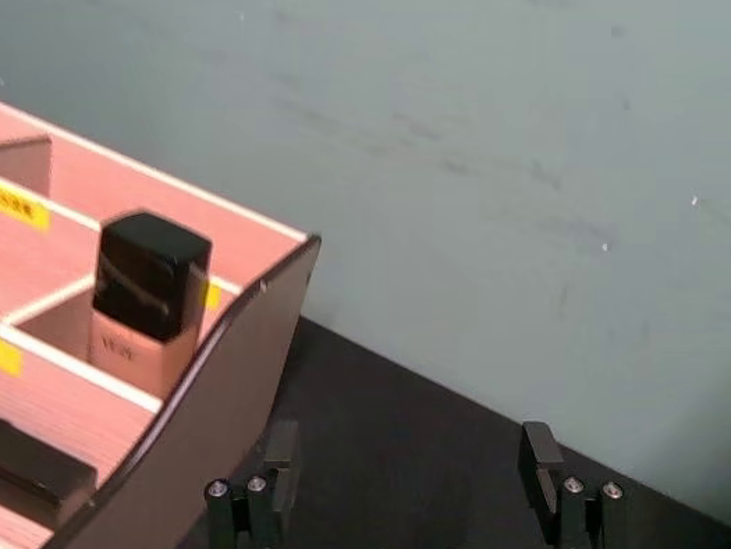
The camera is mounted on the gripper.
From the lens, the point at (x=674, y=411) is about 0.402 m away.
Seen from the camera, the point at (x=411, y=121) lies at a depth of 0.399 m.
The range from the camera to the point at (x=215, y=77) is 0.443 m.
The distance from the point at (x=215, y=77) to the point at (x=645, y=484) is 0.475 m.
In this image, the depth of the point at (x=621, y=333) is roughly 0.396 m.
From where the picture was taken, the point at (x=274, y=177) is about 0.454 m away.
